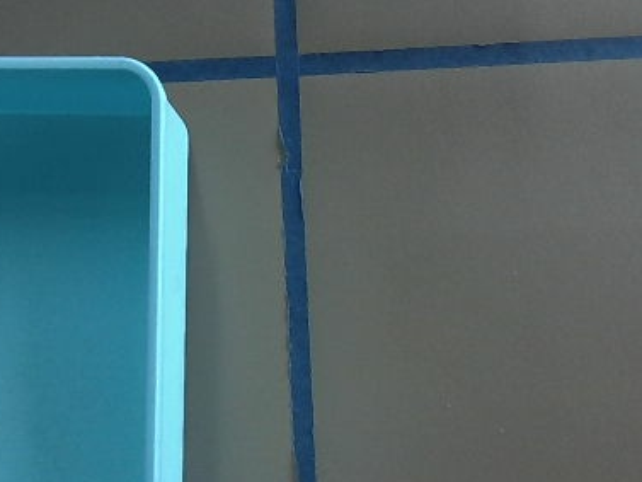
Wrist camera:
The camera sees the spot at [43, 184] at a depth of 36.6cm.
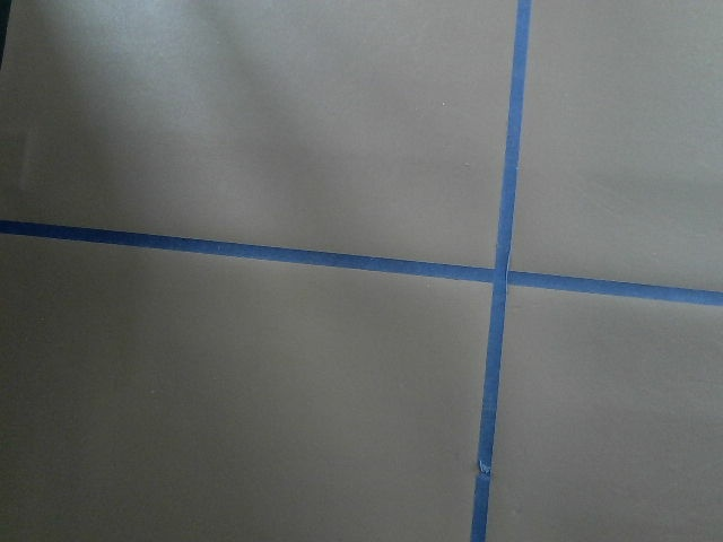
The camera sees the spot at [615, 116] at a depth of 37.6cm.
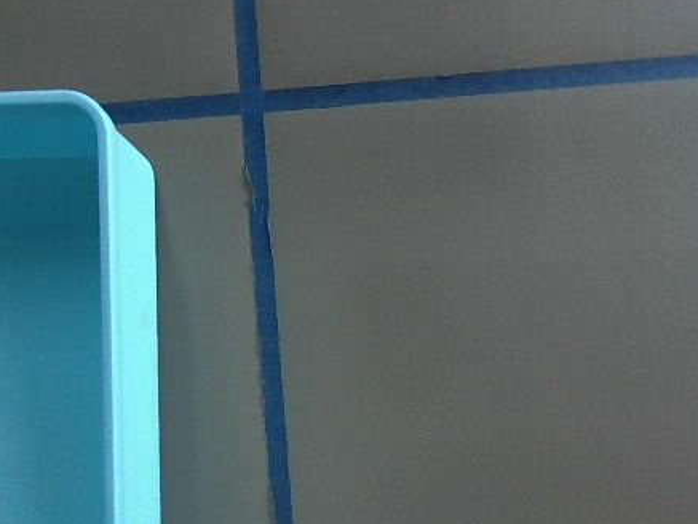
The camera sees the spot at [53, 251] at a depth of 34.1cm.
